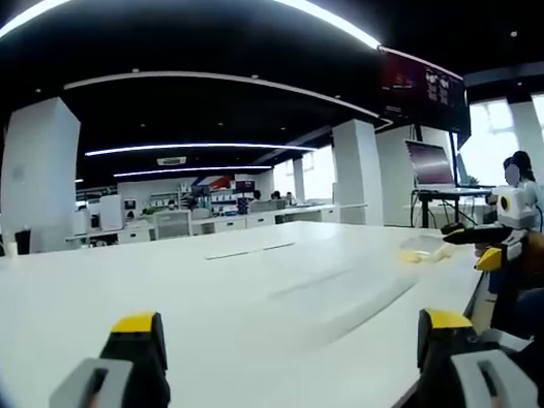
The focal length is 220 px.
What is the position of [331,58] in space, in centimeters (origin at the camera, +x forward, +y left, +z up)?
(242.9, -76.6, 201.7)

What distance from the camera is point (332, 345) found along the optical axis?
178 millimetres

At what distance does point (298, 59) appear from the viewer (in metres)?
2.47

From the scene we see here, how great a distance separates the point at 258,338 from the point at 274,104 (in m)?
4.05

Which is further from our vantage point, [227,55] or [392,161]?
[392,161]

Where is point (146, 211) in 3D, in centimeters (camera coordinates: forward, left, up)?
(529.6, 346.8, -16.2)

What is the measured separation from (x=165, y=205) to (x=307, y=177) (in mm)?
3937

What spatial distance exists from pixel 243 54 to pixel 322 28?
1.01 meters

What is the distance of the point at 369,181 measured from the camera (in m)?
4.22

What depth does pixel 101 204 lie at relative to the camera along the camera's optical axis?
1.97 m

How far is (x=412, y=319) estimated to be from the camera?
0.609 feet

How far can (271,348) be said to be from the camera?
0.19 metres

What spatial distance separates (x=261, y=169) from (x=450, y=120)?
17.531 ft

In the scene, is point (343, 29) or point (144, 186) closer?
point (343, 29)

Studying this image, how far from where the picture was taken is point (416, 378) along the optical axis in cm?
10.0

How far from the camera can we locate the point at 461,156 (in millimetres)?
1119

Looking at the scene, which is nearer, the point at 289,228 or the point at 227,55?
the point at 289,228

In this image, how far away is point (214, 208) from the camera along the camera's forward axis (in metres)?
5.64

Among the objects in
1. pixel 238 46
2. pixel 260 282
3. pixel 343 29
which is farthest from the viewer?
pixel 238 46

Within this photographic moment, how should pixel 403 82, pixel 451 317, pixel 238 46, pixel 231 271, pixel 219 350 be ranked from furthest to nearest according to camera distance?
pixel 238 46
pixel 403 82
pixel 231 271
pixel 219 350
pixel 451 317

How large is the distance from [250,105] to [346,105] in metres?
1.75

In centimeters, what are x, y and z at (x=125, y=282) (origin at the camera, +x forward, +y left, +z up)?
(39.4, 34.0, -17.3)

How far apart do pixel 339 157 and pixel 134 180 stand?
5367mm
